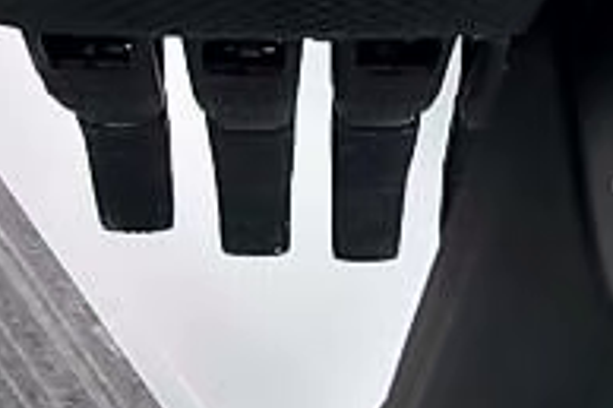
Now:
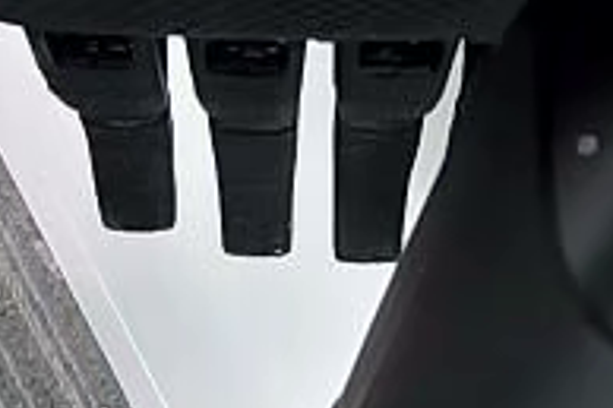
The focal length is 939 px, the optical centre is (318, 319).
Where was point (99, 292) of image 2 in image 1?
[163, 365]
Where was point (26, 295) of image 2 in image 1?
[92, 378]
